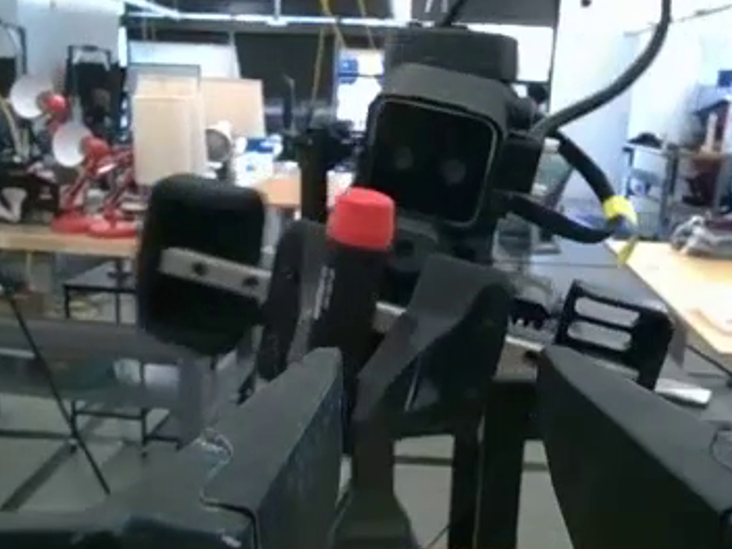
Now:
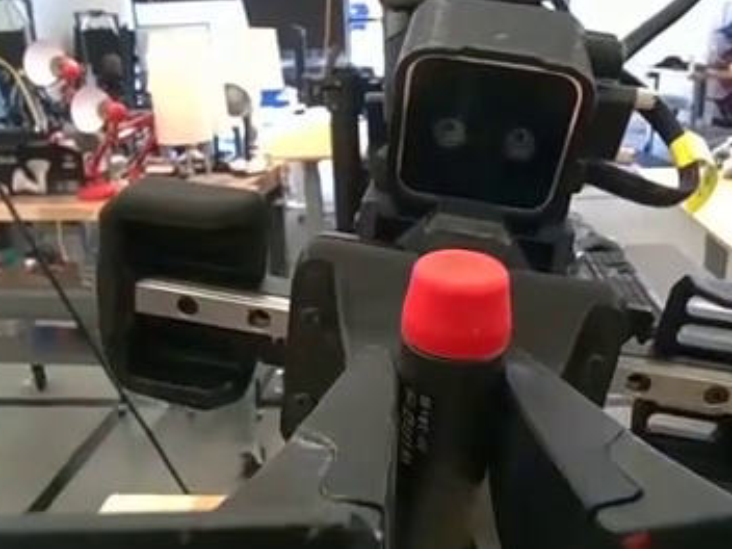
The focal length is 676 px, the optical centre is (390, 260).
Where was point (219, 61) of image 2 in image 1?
[205, 105]
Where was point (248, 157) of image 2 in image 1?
hidden
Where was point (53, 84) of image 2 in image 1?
[37, 117]
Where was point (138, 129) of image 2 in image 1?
[118, 165]
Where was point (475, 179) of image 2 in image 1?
moved
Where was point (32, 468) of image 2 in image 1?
out of view
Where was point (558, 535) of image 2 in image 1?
on the gripper
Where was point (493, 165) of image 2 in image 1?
moved
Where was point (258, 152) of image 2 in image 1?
hidden
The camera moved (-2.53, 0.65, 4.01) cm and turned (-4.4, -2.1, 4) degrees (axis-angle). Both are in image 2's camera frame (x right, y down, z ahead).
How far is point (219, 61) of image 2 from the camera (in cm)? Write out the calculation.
Same point in image 1: (205, 105)
Lens distortion: small
With the camera's turn undone = (205, 105) rotated by (4.4, 2.1, -4) degrees = (216, 64)
Shift in x = 216 - 219 = -3 px, too small to triangulate
Depth ~ 212.1 cm
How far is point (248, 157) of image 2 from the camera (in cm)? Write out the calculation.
Same point in image 1: hidden, so can't triangulate
Depth ~ 238.7 cm
